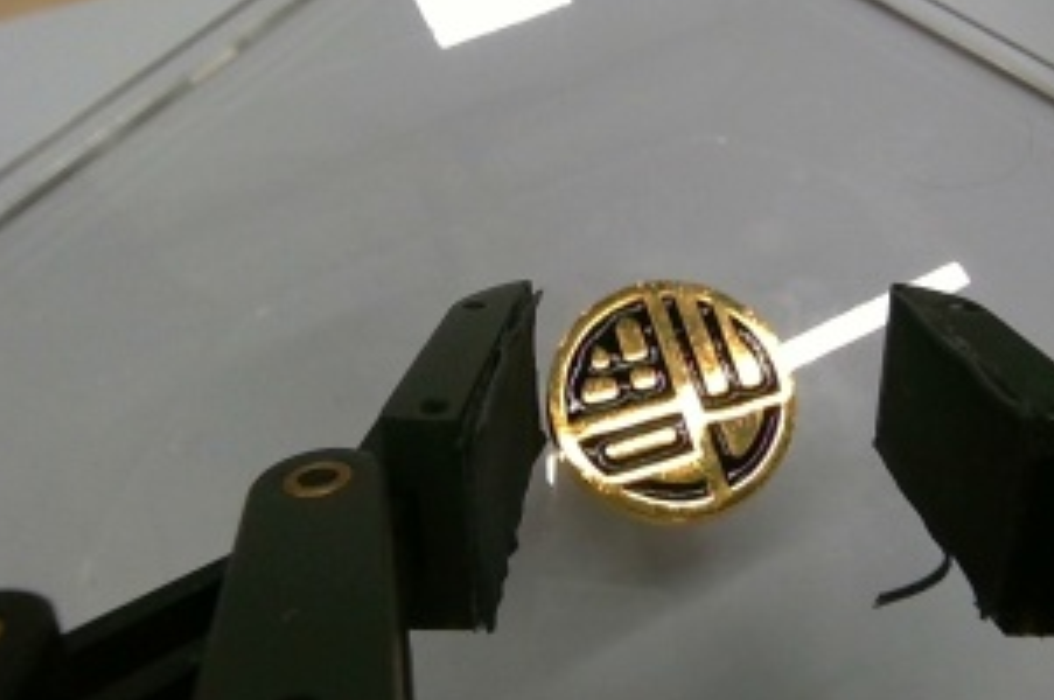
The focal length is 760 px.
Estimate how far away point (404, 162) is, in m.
0.158
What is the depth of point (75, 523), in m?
0.125
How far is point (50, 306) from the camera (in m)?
0.141
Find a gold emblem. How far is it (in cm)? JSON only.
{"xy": [674, 404], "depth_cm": 10.2}
